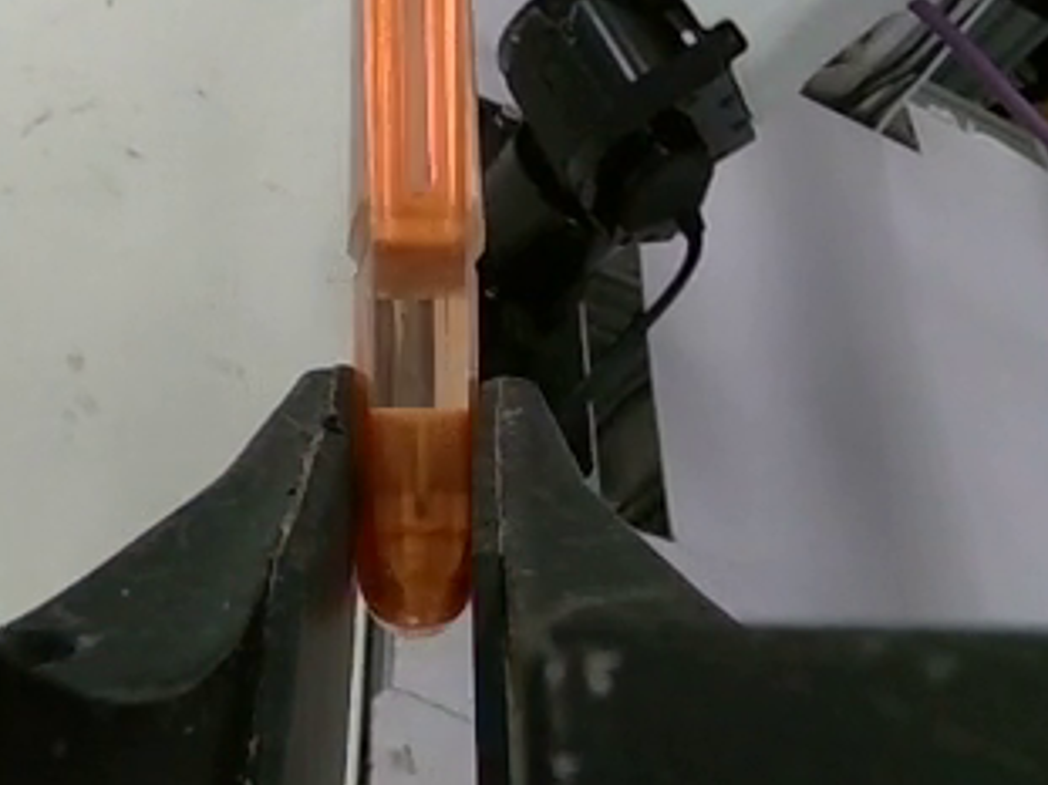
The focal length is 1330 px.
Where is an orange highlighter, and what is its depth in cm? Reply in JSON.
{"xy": [412, 186], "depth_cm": 13.3}
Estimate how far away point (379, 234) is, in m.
0.132
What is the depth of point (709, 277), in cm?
64.3
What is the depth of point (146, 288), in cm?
45.8
